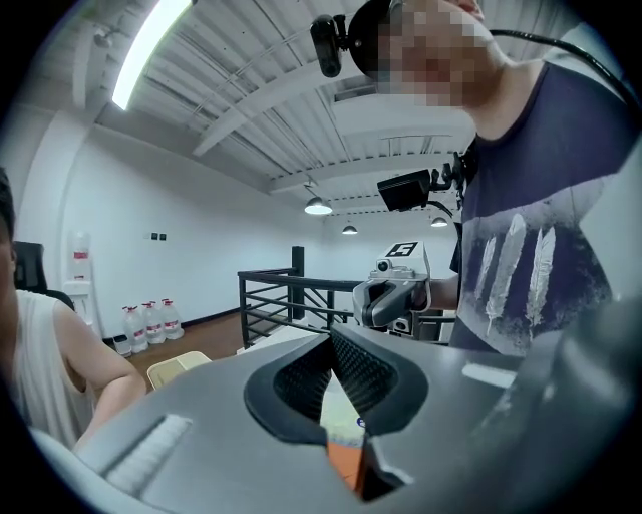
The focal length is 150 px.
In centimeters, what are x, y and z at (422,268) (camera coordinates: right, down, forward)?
(15.2, 2.1, 20.7)

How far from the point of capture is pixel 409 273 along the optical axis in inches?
8.30

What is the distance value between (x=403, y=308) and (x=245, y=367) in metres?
0.188

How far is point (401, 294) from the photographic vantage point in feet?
0.589

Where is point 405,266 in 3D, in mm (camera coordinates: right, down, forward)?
(130, 18, 222)

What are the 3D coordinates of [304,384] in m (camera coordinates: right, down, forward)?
(-0.012, 0.080, 0.076)

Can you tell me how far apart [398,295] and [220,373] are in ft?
0.630

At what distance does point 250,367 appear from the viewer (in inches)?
2.46

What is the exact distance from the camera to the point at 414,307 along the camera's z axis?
0.645ft

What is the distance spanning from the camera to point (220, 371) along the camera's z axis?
0.054 m

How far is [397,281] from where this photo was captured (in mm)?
212

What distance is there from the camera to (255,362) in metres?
0.067

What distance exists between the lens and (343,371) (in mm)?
91

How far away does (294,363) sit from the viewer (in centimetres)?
7.2
